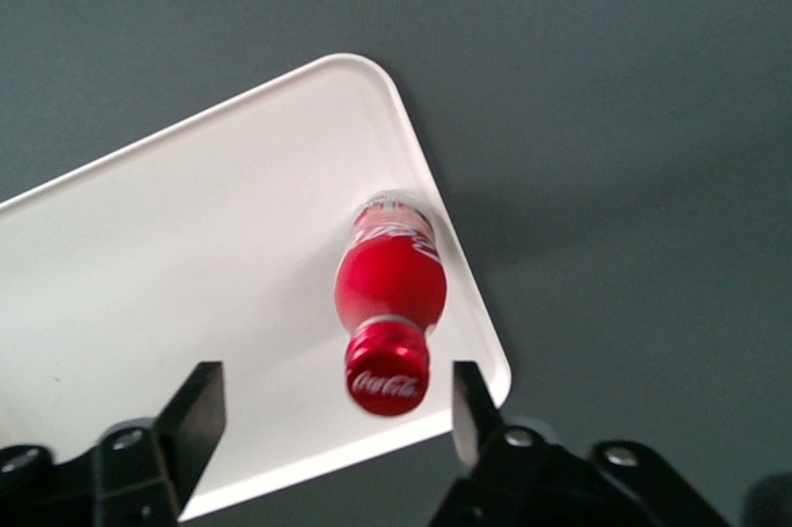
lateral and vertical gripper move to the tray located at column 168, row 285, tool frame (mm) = left by 122, then down by 27
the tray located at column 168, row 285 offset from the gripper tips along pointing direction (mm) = 192
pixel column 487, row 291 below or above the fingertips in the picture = above
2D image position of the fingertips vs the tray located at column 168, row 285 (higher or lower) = lower
